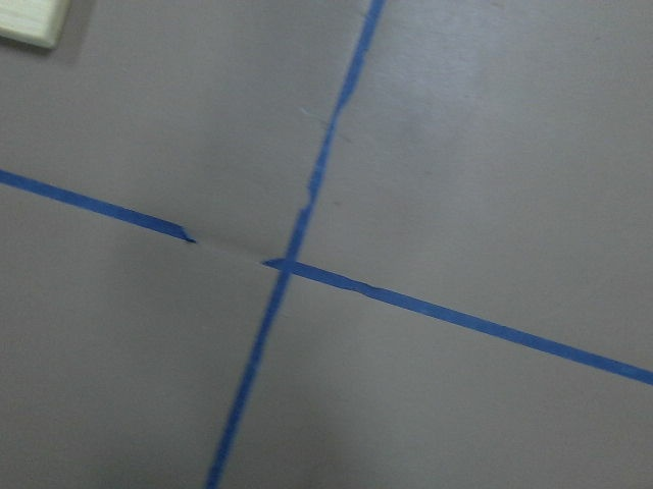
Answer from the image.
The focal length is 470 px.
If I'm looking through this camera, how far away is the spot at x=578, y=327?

The spot at x=578, y=327 sits about 36.7 cm away.

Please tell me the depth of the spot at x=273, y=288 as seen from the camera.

That's 36.4 cm.

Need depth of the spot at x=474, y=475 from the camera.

Approximately 36.5 cm.

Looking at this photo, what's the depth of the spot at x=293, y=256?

The spot at x=293, y=256 sits about 36.4 cm away.

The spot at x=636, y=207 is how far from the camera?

It's 36.9 cm away.

